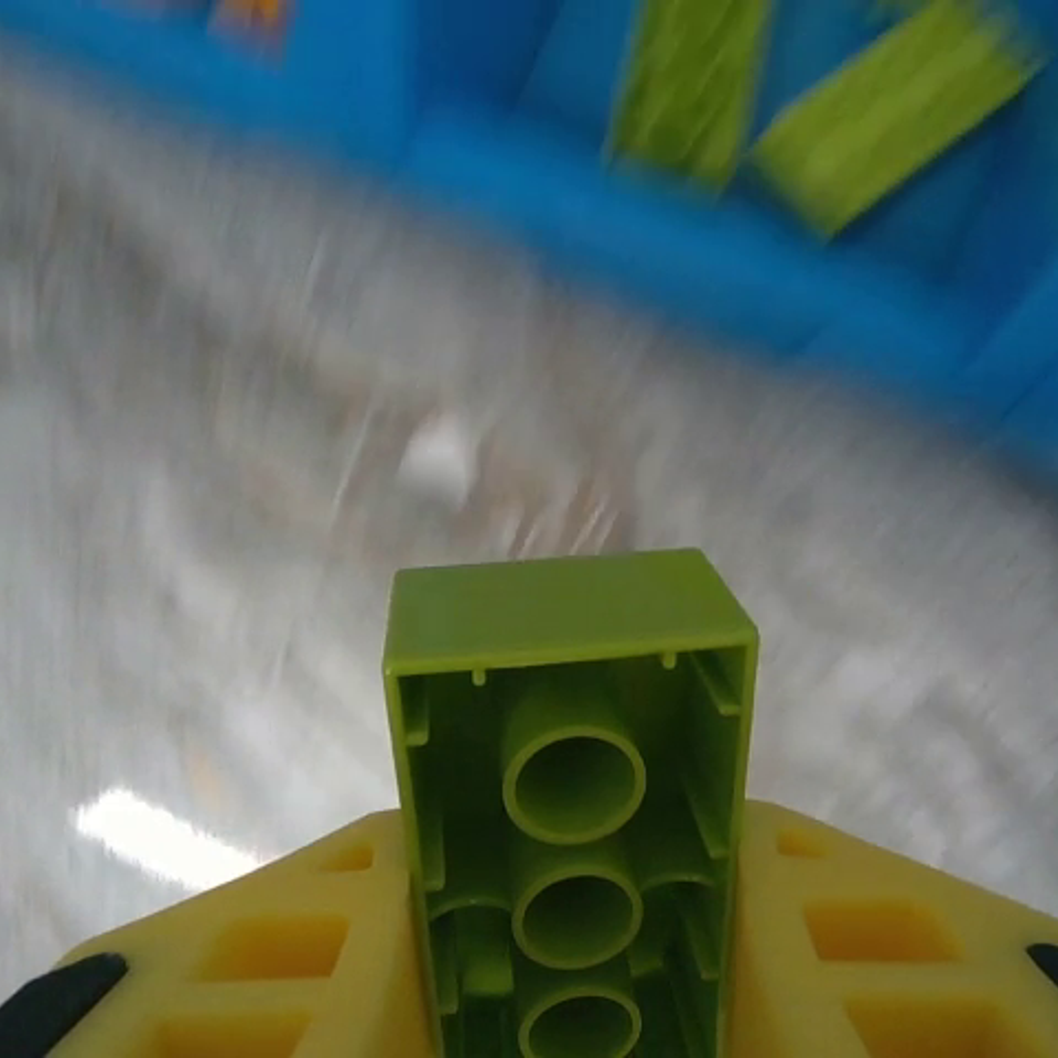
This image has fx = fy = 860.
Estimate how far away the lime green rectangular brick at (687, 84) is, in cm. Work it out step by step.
Actual size ≈ 3.3 cm
Opposite edges: (626, 72), (754, 97)
Size in pixels = √((754 − 626)² + (97 − 72)²) = 130 px
Distance = focal length × actual size / size in pixels = 860 × 3.3 / 130 = 21.8 cm
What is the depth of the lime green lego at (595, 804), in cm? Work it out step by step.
Actual size ≈ 3.0 cm
Opposite edges: (402, 804), (741, 804)
Size in pixels = 741 − 402 = 339 px
Distance = focal length × actual size / size in pixels = 860 × 3.0 / 339 = 7.6 cm
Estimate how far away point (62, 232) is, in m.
0.25
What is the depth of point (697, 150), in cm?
21.4
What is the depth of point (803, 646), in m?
0.23
